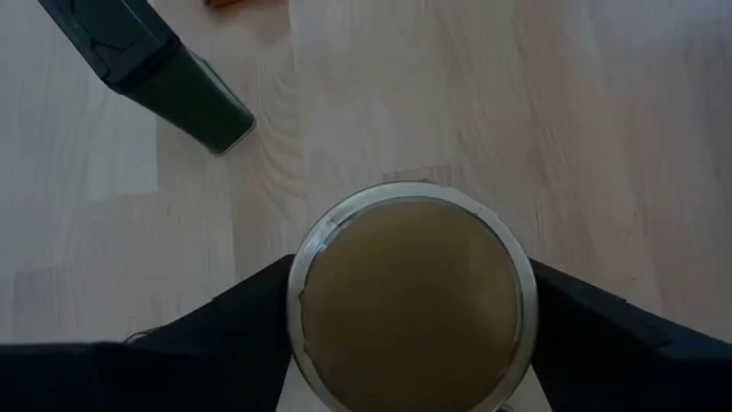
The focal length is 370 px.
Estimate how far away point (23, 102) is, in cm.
22.7
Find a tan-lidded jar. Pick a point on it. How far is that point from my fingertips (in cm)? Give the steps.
Where the fingertips would meet: at (405, 271), depth ≈ 10.9 cm
Tan-lidded jar: at (413, 315), depth ≈ 8.2 cm
Ahead = object depth - fingertip depth = 8.2 - 10.9 = -2.7 cm
Right of the fingertips ≈ -0.1 cm
Down from the fingertips ≈ 0.5 cm
Distance = sqrt(ahead^2 + right^2 + down^2) = sqrt((-2.7)^2 + (-0.1)^2 + 0.5^2) = 2.7 cm
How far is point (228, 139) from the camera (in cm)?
20.3
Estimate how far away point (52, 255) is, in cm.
20.9
